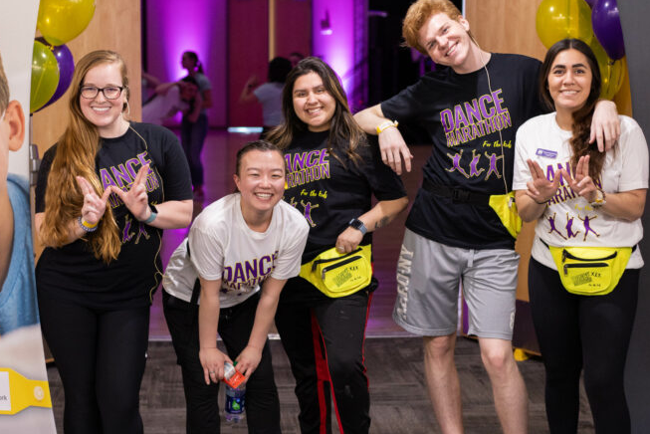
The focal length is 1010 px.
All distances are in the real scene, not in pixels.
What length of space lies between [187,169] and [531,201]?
3.44ft

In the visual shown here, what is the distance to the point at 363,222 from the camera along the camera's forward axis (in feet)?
10.4

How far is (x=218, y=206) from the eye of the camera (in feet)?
9.95

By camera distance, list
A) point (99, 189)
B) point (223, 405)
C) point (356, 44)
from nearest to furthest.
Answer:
point (99, 189), point (223, 405), point (356, 44)

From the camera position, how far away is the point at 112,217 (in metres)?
2.89

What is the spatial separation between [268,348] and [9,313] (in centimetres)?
83

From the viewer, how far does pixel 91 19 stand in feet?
15.2

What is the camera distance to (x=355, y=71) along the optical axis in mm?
18276

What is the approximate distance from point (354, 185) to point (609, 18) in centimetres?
153

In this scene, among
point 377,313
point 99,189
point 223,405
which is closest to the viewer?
point 99,189

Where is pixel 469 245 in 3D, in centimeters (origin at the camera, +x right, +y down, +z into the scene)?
(46, 9, 322)

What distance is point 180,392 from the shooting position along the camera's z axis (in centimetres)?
446

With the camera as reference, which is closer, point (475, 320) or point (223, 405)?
point (475, 320)

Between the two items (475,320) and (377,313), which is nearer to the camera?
(475,320)

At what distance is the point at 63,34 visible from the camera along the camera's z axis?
420cm

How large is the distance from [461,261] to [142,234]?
1.01 m

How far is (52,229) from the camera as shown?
285 centimetres

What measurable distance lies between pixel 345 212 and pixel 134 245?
674mm

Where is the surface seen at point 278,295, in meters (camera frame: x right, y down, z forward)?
(-0.14, 0.24, 3.10)

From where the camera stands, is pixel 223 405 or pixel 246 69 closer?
pixel 223 405

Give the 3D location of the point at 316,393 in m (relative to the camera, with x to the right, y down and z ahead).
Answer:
(-0.03, 0.59, 3.40)

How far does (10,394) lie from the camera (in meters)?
2.97

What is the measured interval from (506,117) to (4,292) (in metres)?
1.60
